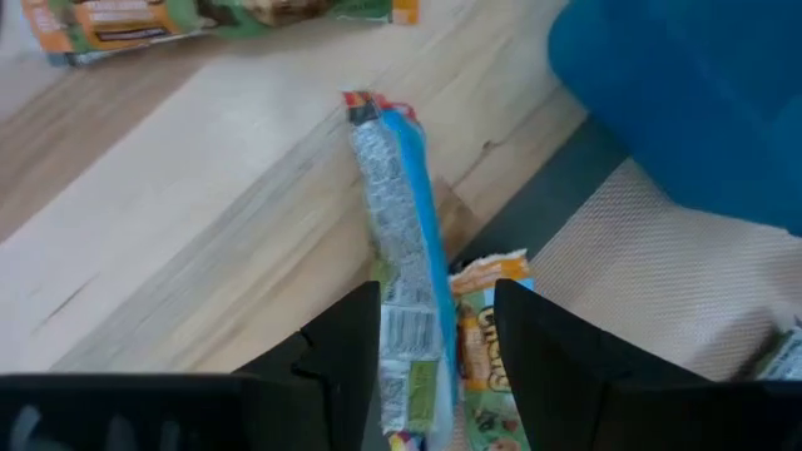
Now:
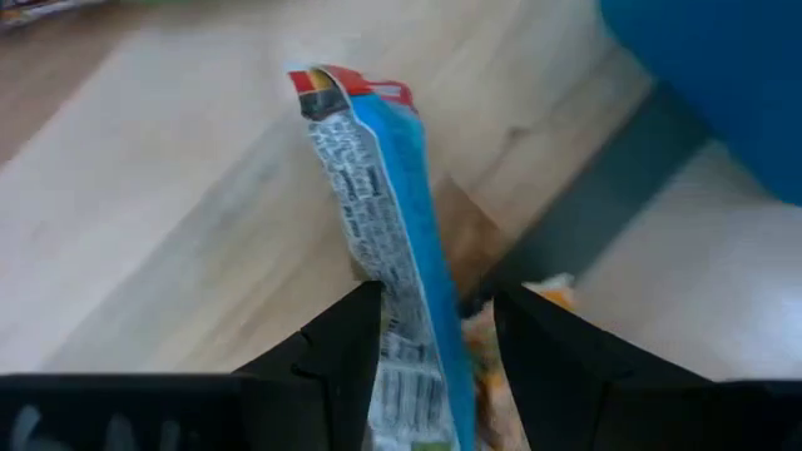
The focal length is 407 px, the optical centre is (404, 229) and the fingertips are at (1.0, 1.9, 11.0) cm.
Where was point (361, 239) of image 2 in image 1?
[381, 209]
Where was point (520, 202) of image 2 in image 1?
[489, 195]
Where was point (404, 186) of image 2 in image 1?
[414, 171]
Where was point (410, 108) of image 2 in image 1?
[415, 121]
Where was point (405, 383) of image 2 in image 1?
[406, 320]
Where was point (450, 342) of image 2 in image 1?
[442, 295]
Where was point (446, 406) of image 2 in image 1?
[437, 337]
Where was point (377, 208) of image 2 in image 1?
[395, 186]
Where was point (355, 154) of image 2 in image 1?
[381, 149]
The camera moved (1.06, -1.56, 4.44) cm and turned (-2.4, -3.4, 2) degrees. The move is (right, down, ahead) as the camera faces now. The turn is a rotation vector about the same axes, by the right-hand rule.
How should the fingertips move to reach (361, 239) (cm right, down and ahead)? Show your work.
Match in image 1: (381, 209)
Lens distortion: small
Corrected for the turn = (381, 209) rotated by (2.4, 3.4, -2) degrees = (404, 192)
Shift in y = 192 - 239 = -47 px
Pixels from centre = 192 - 229 = -37 px
Depth = (focal length * move down - pixels from centre * move ahead) / shift = (407 * (-1.56) - (-37) * 4.44) / (-47) = (-634.92 - (-164.28)) / (-47) = -470.64 / (-47) = 10.0 cm
Right of the camera = (x - centre x) * depth / focal length = (361 - 404) * 10.0 / 407 = -1.1 cm
Down from the camera = (y - centre y) * depth / focal length = (239 - 229) * 10.0 / 407 = 0.2 cm
From the fingertips = (right, down, depth) - fingertips = (-1.1, 0.2, 10.0) - (1.0, 1.9, 11.0) = (-2.1, -1.7, -1.0) cm
Between the fingers? no
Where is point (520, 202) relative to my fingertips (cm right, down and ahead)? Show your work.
Match in image 1: (489, 195)
Lens distortion: small
Corrected for the turn = (489, 195) rotated by (2.4, 3.4, -2) degrees = (513, 174)
Shift in y = 174 - 202 = -28 px
Pixels from centre = 174 - 229 = -55 px
Depth = (focal length * move down - pixels from centre * move ahead) / shift = (407 * (-1.56) - (-55) * 4.44) / (-28) = (-634.92 - (-244.2)) / (-28) = -390.72 / (-28) = 14.0 cm
Right of the camera = (x - centre x) * depth / focal length = (520 - 404) * 14.0 / 407 = 4.0 cm
Down from the camera = (y - centre y) * depth / focal length = (202 - 229) * 14.0 / 407 = -0.9 cm
From the fingertips = (right, down, depth) - fingertips = (4.0, -0.9, 14.0) - (1.0, 1.9, 11.0) = (3.0, -2.8, 3.0) cm
Between the fingers? no
